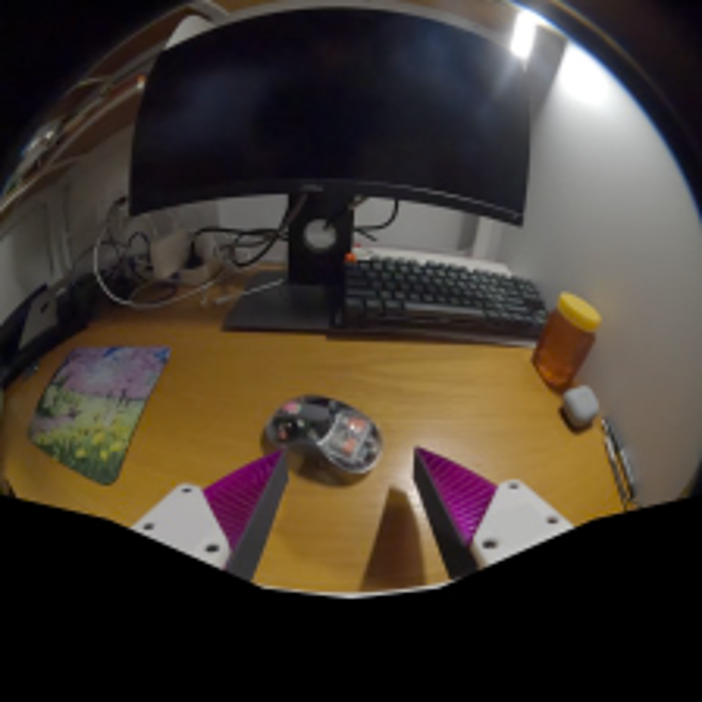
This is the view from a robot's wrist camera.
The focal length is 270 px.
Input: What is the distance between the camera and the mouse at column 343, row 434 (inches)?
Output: 8.2
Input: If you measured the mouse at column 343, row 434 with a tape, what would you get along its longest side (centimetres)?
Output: 9.5
